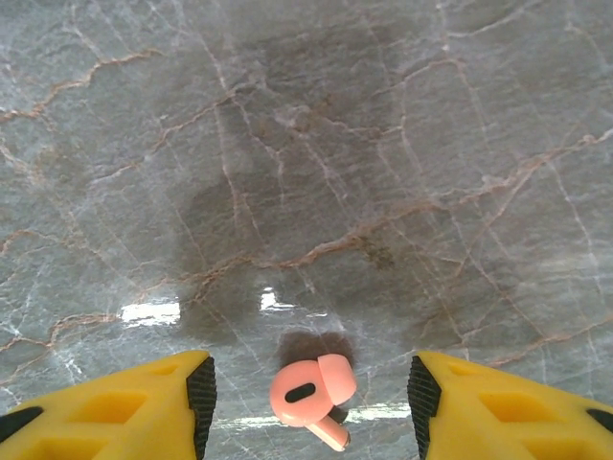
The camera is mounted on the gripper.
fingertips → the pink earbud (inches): 0.2
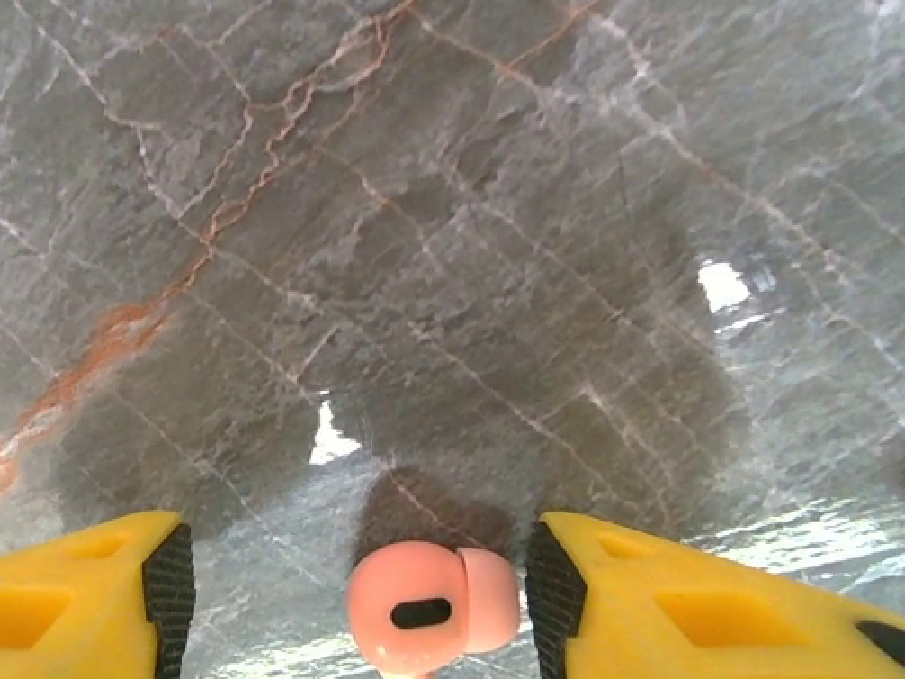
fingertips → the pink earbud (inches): 0.5
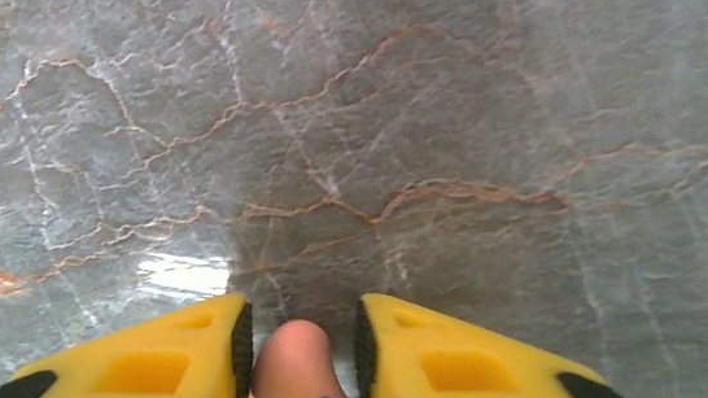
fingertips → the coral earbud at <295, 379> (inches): 0.4
